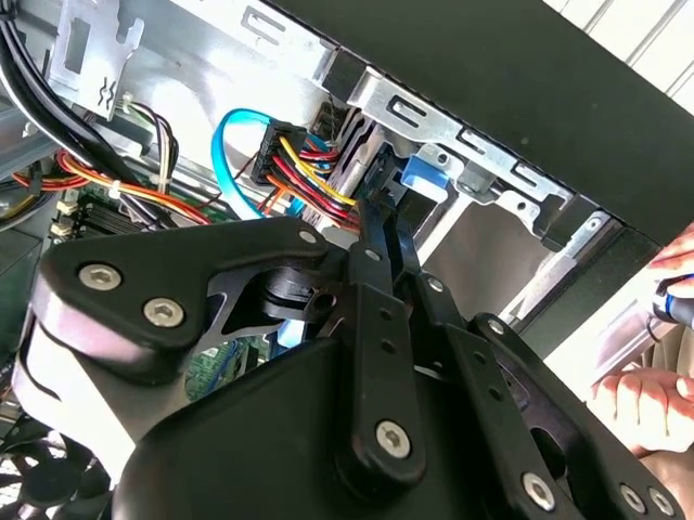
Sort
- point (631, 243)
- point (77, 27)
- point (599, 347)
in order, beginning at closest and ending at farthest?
point (631, 243)
point (77, 27)
point (599, 347)

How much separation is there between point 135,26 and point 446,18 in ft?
0.570

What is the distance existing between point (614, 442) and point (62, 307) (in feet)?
0.355

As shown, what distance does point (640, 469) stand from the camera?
0.284ft

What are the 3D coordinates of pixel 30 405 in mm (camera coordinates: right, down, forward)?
(-59, 28, 80)

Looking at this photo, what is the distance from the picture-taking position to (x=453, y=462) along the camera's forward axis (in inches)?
2.90

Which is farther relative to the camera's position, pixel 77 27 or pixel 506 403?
pixel 77 27

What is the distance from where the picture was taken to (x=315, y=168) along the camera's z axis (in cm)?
18.2

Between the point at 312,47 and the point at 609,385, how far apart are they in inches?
17.03

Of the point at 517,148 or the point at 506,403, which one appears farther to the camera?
the point at 517,148

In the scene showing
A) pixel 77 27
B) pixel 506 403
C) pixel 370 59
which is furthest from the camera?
pixel 77 27

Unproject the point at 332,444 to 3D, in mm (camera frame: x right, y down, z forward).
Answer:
(-2, 29, 67)

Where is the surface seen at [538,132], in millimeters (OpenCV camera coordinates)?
(57, -37, 127)

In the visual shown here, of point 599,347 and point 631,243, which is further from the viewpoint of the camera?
point 599,347

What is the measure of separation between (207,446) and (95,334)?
2.5 centimetres

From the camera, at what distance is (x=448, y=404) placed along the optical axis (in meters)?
0.086

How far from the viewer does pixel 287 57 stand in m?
0.121

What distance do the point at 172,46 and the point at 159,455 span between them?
0.918 feet

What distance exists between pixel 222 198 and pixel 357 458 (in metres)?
0.285

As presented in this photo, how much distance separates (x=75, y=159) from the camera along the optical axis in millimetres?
211

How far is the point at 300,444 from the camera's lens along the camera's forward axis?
6.4cm

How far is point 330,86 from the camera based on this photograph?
0.410ft

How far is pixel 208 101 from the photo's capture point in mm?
286
